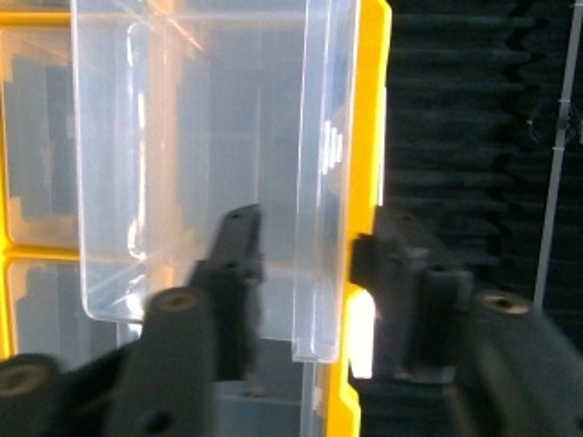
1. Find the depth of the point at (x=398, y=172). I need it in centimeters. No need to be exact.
Approx. 215 centimeters.
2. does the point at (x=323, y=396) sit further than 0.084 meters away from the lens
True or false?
True.
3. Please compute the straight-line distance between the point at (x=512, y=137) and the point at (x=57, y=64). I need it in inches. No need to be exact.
Approx. 91 inches.
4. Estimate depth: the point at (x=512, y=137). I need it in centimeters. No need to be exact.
Approx. 211 centimeters.
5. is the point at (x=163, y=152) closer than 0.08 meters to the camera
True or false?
False.
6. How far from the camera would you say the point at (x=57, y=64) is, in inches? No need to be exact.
Approx. 8 inches.
